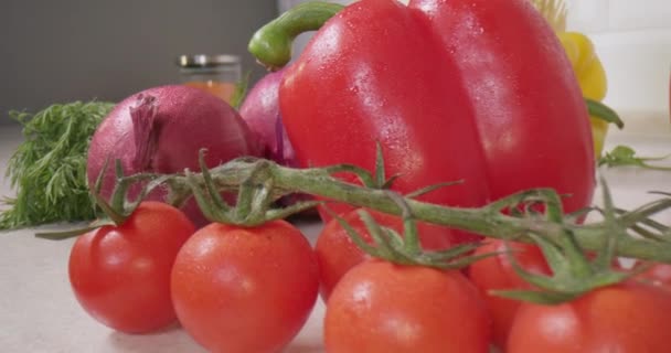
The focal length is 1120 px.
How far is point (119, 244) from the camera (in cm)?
38.5
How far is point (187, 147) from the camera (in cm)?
47.5
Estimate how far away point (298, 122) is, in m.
0.45
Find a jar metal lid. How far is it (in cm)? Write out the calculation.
Position in the image: (206, 60)
Endpoints: (177, 61), (238, 60)
Span in pixels = √((238 − 177)² + (61 − 60)²) = 61 px
Physical span ≈ 5.0 cm
Distance = focal length × physical span / span in pixels = 1120 × 5.0 / 61 = 91.8 cm
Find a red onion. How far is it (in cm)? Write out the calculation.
Position in the image: (169, 136)
Endpoints: (89, 147), (246, 127)
Span in pixels = √((246 − 89)² + (147 − 127)²) = 158 px
Physical span ≈ 6.8 cm
Distance = focal length × physical span / span in pixels = 1120 × 6.8 / 158 = 48.2 cm
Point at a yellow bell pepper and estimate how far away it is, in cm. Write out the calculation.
Position in the image: (587, 78)
Endpoints: (576, 32), (600, 154)
Span in pixels = √((600 − 576)² + (154 − 32)²) = 124 px
Physical span ≈ 7.3 cm
Distance = focal length × physical span / span in pixels = 1120 × 7.3 / 124 = 65.9 cm
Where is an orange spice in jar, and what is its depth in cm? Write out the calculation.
Position in the image: (211, 73)
Endpoints: (179, 66), (240, 78)
Span in pixels = √((240 − 179)² + (78 − 66)²) = 62 px
Physical span ≈ 5.1 cm
Distance = focal length × physical span / span in pixels = 1120 × 5.1 / 62 = 92.1 cm
